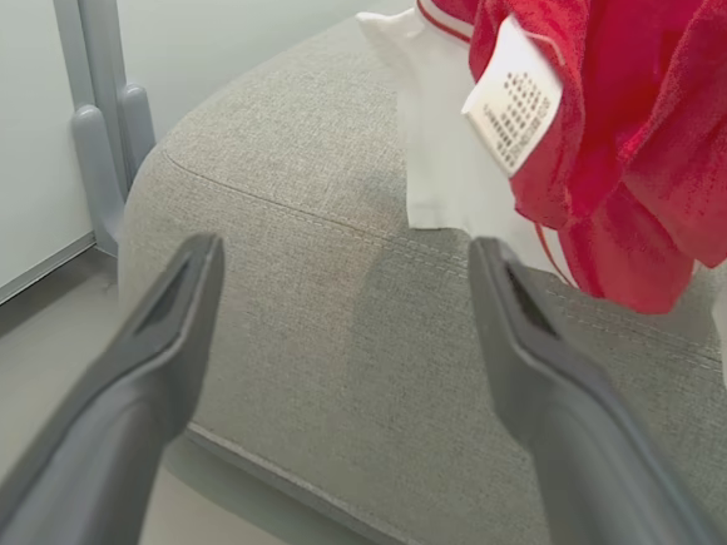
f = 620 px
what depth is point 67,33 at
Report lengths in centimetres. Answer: 59.6 centimetres.
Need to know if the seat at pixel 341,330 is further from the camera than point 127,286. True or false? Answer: False.
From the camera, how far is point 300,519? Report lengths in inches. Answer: 22.3 inches.
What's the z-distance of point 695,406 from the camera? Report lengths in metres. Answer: 0.311 metres.
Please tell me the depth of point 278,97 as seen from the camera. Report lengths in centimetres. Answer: 44.0 centimetres.
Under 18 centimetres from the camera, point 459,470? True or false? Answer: False.
